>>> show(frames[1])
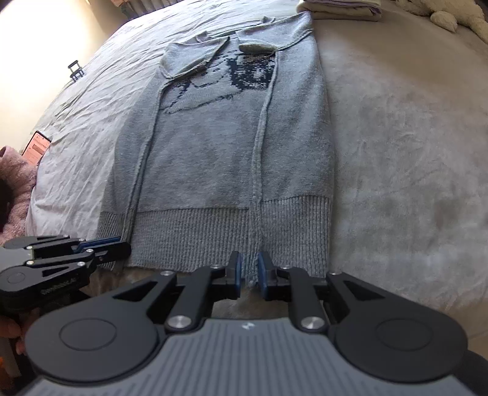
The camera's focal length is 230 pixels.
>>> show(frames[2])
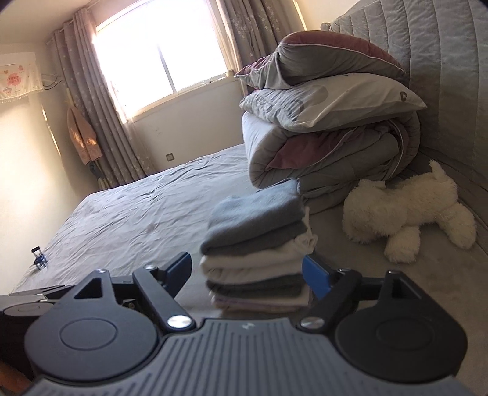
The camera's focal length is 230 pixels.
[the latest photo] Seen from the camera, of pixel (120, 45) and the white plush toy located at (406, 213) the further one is pixel (120, 45).
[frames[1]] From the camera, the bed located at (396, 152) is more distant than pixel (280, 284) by 81mm.
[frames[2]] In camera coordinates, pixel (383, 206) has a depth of 380mm.
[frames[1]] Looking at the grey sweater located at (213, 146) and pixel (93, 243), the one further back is the grey sweater located at (213, 146).
